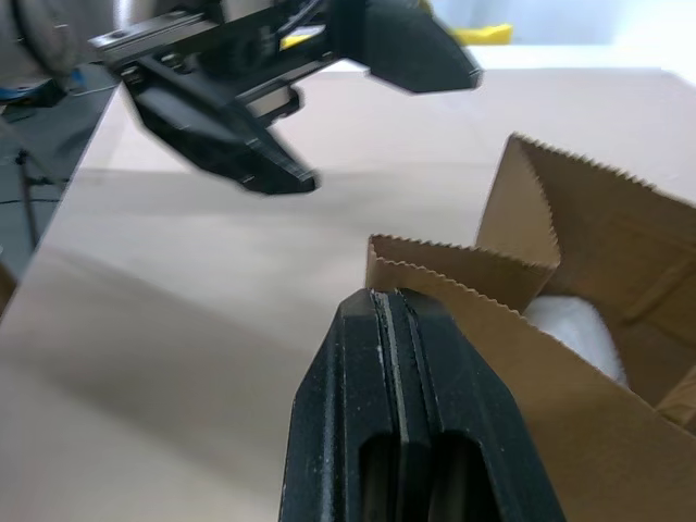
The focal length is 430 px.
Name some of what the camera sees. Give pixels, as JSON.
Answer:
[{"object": "white plush toy", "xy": [572, 327]}]

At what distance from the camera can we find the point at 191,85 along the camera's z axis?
5.62 inches

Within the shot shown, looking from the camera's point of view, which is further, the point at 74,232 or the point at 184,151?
the point at 74,232

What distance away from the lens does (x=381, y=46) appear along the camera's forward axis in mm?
177

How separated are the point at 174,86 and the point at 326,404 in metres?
0.13

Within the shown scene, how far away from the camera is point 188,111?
0.14 meters

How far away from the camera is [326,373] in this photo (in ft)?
0.22

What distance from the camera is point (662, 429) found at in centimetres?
8.7

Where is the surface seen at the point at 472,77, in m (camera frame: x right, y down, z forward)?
(0.049, -0.069, 0.158)

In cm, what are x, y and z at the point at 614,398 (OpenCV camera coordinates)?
(5.7, 2.8, 8.8)

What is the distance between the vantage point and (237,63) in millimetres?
177

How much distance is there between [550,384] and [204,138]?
119mm

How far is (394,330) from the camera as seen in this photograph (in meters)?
0.07

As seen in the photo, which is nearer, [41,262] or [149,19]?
[149,19]

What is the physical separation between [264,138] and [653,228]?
14.8 cm

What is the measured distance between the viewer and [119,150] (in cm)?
39.5

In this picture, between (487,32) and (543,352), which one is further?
(487,32)

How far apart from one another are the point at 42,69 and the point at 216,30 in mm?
115
